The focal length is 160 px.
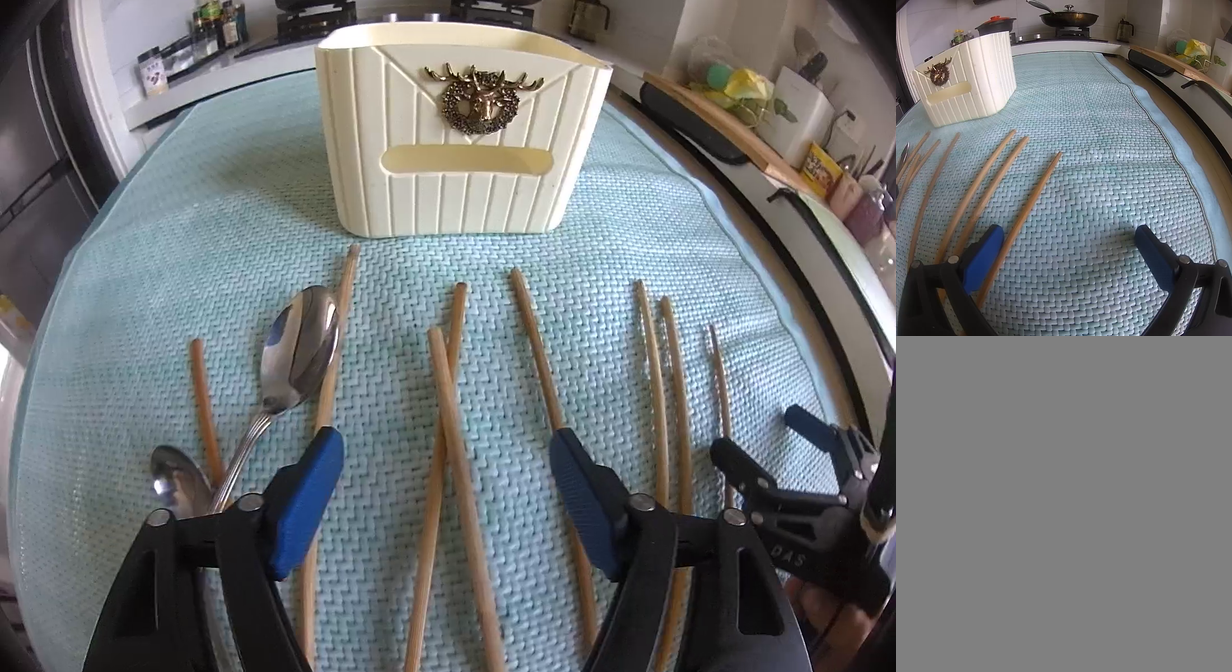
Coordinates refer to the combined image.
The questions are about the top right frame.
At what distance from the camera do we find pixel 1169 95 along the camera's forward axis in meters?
0.29

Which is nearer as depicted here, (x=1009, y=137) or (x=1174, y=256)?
(x=1174, y=256)

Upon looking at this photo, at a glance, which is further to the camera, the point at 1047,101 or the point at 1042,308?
the point at 1047,101

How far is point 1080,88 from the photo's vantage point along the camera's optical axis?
0.855ft

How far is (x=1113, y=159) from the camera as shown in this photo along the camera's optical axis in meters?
0.16

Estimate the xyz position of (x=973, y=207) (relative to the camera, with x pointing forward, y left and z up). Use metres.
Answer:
(0.124, 0.083, -0.034)

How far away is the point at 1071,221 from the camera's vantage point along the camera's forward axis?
11.6 centimetres

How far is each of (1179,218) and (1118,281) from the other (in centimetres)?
7.9

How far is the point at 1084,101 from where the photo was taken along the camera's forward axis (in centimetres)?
23.6

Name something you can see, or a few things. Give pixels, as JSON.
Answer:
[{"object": "pan", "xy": [1068, 18]}]

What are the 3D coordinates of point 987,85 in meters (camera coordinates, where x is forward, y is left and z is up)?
(0.184, 0.107, 0.117)

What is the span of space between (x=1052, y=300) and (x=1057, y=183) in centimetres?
9.5

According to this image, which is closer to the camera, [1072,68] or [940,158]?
[940,158]

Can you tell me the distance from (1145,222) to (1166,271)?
0.06m

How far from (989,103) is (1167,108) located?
30.7cm

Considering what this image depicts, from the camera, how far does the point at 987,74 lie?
172 mm

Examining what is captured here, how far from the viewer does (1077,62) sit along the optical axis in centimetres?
42.5

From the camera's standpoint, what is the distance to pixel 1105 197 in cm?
12.8
